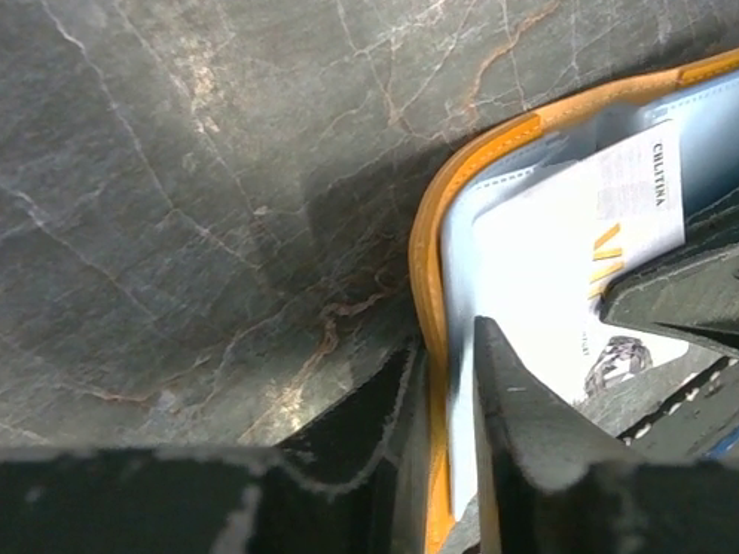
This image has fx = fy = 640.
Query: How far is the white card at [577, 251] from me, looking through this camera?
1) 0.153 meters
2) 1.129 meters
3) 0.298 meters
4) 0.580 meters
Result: 1
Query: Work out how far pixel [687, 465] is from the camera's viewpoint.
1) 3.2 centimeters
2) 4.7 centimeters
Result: 1
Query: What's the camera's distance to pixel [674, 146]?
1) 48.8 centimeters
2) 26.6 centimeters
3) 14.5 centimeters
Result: 3
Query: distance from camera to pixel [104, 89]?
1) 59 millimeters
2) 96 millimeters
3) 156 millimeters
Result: 2
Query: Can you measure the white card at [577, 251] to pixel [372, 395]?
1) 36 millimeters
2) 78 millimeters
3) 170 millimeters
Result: 2
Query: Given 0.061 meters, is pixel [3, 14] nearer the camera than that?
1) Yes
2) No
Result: 2
